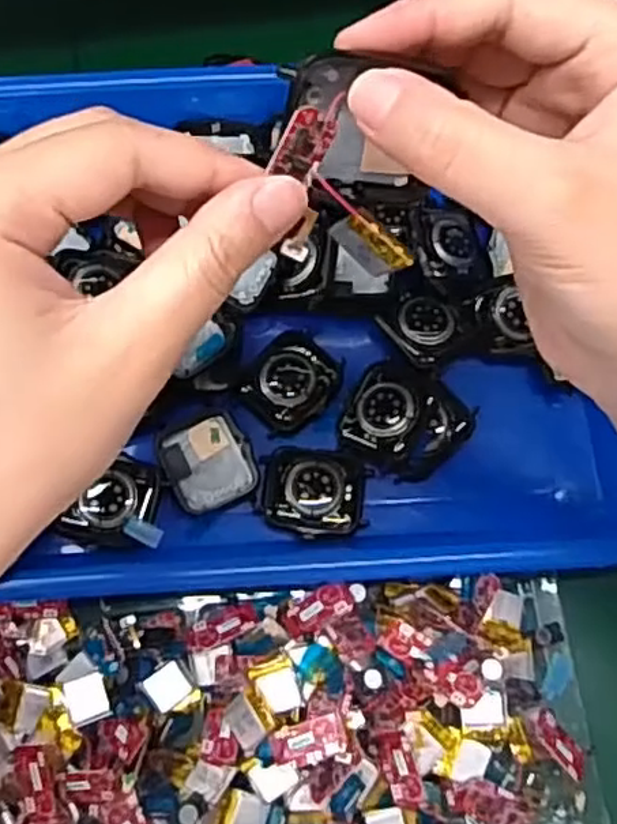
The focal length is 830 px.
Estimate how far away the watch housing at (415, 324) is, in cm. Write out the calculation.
Edge pixels: (394, 295), (455, 356)
Physical span ≈ 3.9 cm
Span in pixels = √((455 - 394)² + (356 - 295)²) = 86 px
Distance from the camera = focal length · physical span / span in pixels = 830 · 3.9 / 86 = 37.6 cm
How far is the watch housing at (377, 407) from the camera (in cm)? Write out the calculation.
Edge pixels: (410, 368), (361, 457)
Physical span ≈ 4.4 cm
Span in pixels = √((410 - 361)² + (457 - 368)²) = 102 px
Distance from the camera = focal length · physical span / span in pixels = 830 · 4.4 / 102 = 35.8 cm
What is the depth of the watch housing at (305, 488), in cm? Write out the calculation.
Edge pixels: (258, 494), (364, 494)
Physical span ≈ 4.5 cm
Span in pixels = 364 - 258 = 106 px
Distance from the camera = focal length · physical span / span in pixels = 830 · 4.5 / 106 = 35.2 cm
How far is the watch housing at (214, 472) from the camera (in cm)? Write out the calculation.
Edge pixels: (168, 485), (250, 447)
Physical span ≈ 4.0 cm
Span in pixels = √((250 - 168)² + (485 - 447)²) = 90 px
Distance from the camera = focal length · physical span / span in pixels = 830 · 4.0 / 90 = 36.9 cm
